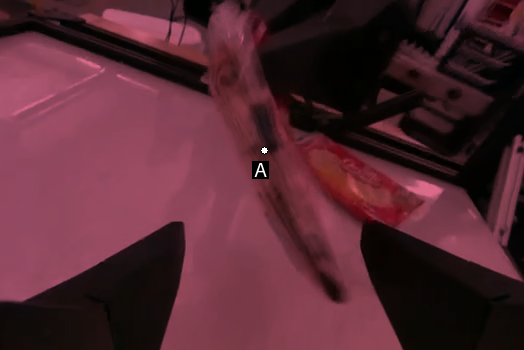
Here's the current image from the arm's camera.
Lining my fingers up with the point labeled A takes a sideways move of 0.003 metres left.
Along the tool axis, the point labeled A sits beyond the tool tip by 0.006 metres.
